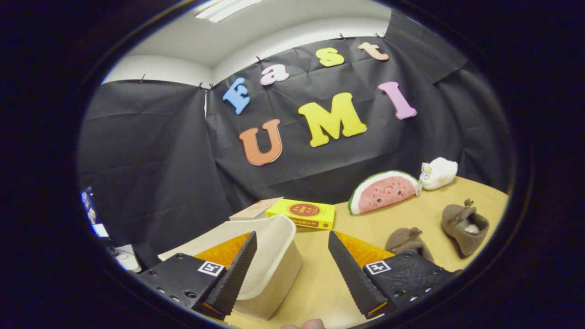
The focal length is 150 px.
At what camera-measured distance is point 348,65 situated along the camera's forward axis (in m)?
0.747

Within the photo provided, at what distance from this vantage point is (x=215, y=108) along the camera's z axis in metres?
1.074

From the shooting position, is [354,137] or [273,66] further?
[273,66]

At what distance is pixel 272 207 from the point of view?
22.82 inches

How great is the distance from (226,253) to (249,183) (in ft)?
3.191

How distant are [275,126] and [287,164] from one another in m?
0.305

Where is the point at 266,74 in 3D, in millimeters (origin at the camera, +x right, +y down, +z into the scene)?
(-239, -830, 920)

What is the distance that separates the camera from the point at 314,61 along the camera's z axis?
80.8 centimetres

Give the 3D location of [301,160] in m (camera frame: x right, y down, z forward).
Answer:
(0.027, -0.046, 0.911)

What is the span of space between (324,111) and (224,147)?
2.637ft

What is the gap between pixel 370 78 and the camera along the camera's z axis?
0.724 meters

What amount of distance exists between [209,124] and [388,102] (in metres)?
1.396

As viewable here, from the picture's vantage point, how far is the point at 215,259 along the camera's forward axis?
0.077m

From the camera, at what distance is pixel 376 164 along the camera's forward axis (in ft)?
2.559

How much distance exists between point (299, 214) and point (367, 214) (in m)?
0.275

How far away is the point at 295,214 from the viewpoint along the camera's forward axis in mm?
526

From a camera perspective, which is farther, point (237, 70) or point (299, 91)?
point (237, 70)

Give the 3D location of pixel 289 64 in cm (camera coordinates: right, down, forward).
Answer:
(-5.8, -91.0, 86.5)

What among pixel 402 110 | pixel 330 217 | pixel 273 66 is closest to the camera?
pixel 330 217

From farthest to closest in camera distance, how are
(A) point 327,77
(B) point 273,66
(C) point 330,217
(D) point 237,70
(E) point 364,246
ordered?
(D) point 237,70, (B) point 273,66, (A) point 327,77, (C) point 330,217, (E) point 364,246

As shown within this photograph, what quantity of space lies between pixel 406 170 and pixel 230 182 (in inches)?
49.11

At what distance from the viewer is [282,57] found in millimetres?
874

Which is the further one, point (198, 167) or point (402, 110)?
point (198, 167)
